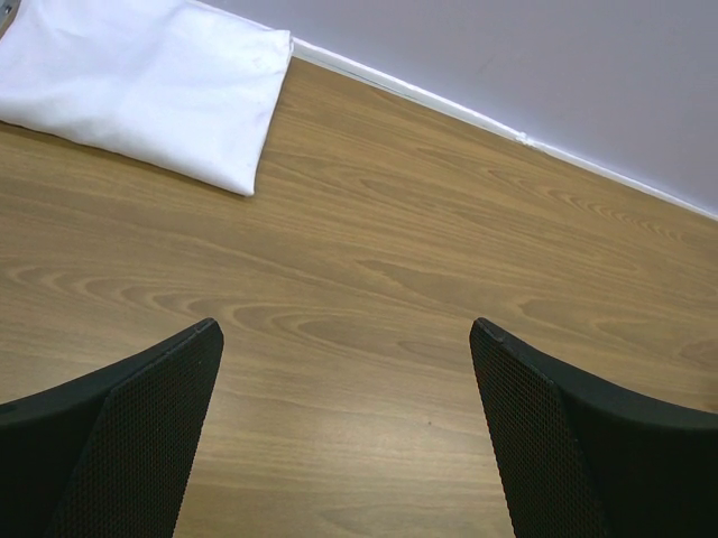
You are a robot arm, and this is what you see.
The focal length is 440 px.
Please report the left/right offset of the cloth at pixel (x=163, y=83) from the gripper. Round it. Left 17 cm
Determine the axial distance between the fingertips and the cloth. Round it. About 30 cm
